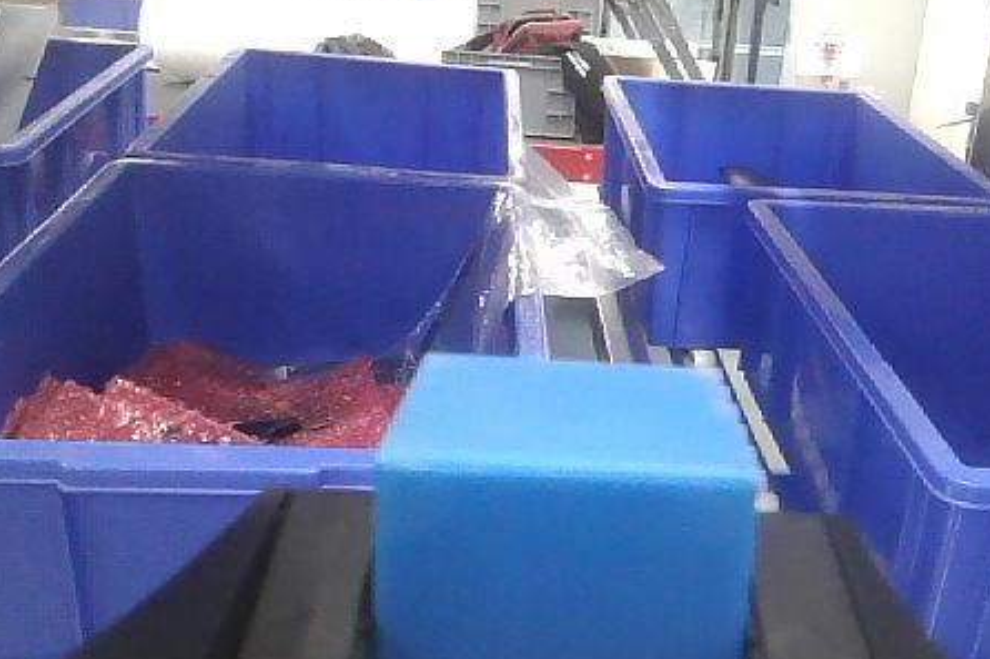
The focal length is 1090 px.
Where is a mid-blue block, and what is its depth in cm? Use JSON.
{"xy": [562, 569], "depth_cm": 9.5}
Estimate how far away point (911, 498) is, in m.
0.616
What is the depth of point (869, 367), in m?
0.664
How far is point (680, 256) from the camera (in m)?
1.003
